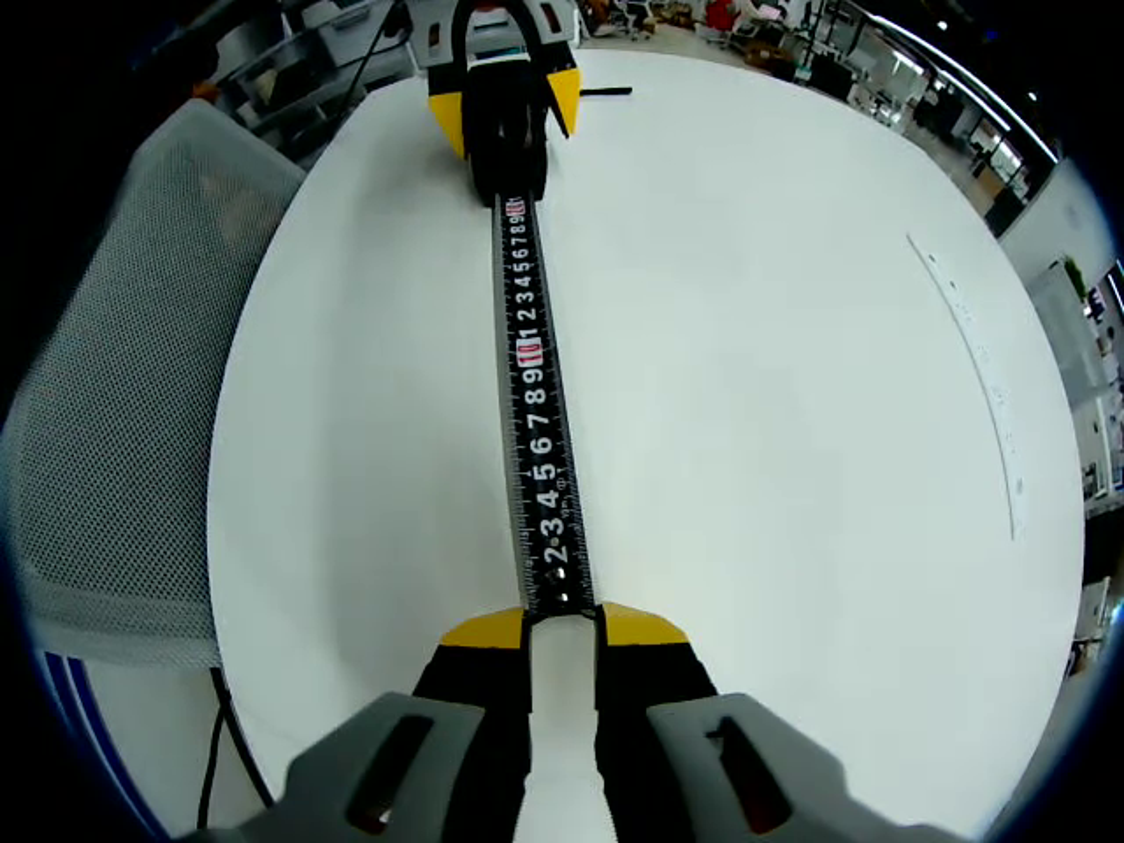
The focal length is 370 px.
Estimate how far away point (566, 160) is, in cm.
20.9
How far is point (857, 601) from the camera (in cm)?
12.4
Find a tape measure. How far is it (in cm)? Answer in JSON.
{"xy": [548, 531], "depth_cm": 12.9}
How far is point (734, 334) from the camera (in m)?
0.164
